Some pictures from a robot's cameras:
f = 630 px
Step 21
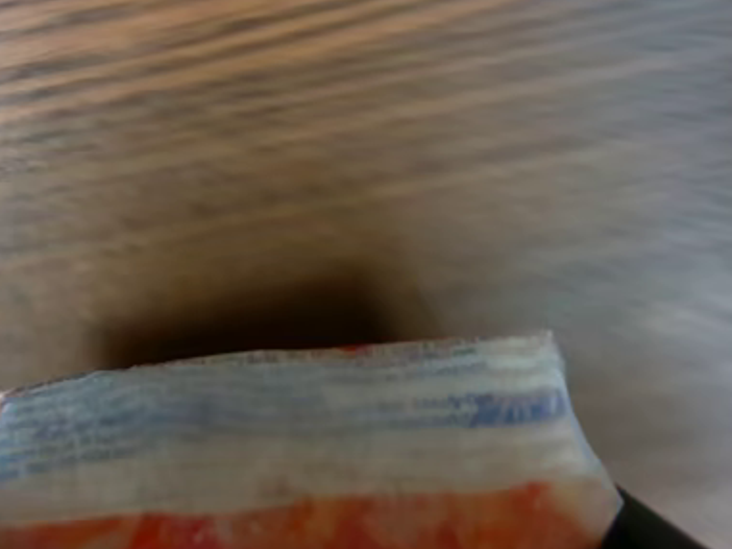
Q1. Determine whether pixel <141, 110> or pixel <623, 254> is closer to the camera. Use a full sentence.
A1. Between pixel <141, 110> and pixel <623, 254>, the one closer to the camera is pixel <141, 110>.

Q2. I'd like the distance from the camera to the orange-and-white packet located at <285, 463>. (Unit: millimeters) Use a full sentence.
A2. The orange-and-white packet located at <285, 463> is at a depth of 67 millimetres.

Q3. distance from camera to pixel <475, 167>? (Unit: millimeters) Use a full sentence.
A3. The z-distance from the camera to pixel <475, 167> is 95 millimetres.

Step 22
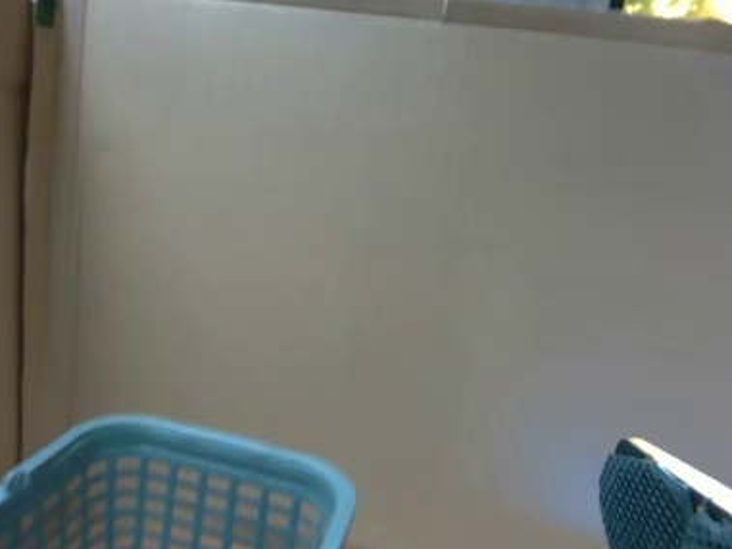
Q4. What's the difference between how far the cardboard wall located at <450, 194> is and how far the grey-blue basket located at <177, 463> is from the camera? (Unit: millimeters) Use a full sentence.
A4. Along the optical axis, the cardboard wall located at <450, 194> is offset behind the grey-blue basket located at <177, 463> by 135 millimetres.

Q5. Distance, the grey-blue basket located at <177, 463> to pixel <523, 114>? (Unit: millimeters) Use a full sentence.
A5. A string stretched from the grey-blue basket located at <177, 463> to pixel <523, 114> would measure 573 millimetres.

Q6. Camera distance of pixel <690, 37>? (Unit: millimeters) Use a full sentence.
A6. From the lens, pixel <690, 37> is about 734 millimetres away.

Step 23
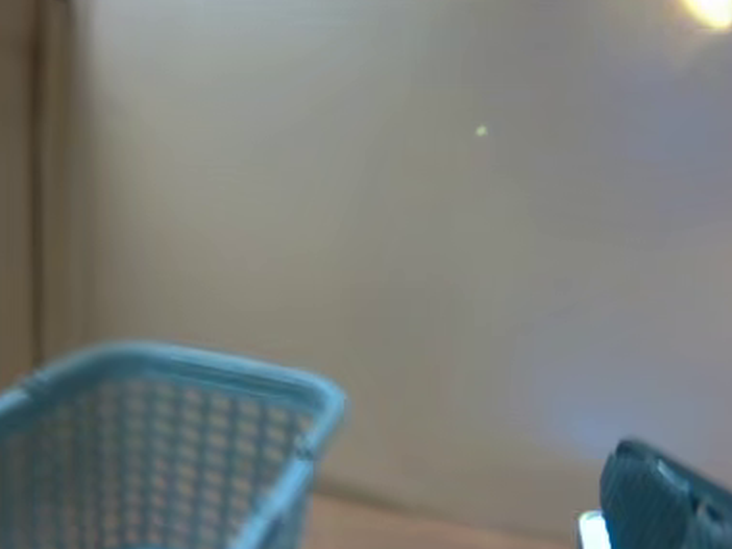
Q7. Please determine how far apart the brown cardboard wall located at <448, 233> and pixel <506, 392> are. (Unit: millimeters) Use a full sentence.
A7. The estimated distance from pixel <506, 392> to the brown cardboard wall located at <448, 233> is 237 millimetres.

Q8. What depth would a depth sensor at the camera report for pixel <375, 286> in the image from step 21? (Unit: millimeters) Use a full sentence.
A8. From the look of it, pixel <375, 286> in the image from step 21 is 100 millimetres from the camera.

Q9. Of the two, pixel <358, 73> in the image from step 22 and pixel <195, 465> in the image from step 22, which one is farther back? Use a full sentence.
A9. Of pixel <358, 73> in the image from step 22 and pixel <195, 465> in the image from step 22, the one farther from the camera is pixel <358, 73> in the image from step 22.

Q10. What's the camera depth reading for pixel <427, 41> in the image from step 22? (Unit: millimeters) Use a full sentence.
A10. Pixel <427, 41> in the image from step 22 appears at a camera distance of 768 millimetres.

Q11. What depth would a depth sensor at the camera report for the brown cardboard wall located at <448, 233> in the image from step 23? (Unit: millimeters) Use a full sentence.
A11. The distance between the lens and the brown cardboard wall located at <448, 233> in the image from step 23 is 860 millimetres.

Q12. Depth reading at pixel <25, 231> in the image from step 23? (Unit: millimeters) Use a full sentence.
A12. Along the camera's viewing axis, pixel <25, 231> in the image from step 23 is 836 millimetres out.

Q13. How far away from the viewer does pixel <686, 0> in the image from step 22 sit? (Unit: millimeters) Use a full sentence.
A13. The distance from the camera to pixel <686, 0> in the image from step 22 is 2356 millimetres.

